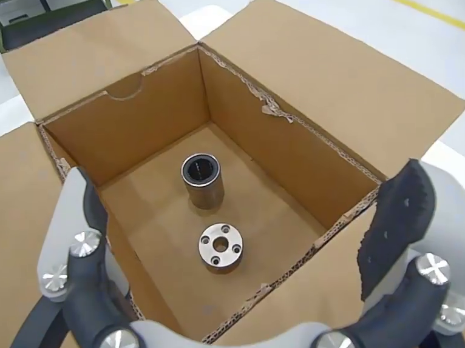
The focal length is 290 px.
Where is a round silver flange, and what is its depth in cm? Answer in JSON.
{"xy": [219, 242], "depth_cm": 37.6}
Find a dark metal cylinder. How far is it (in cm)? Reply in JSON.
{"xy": [200, 171], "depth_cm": 39.8}
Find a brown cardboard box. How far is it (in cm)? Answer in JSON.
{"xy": [306, 117], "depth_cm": 30.4}
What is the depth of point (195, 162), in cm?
38.8
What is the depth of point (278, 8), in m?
0.40
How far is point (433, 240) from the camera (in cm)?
7.2
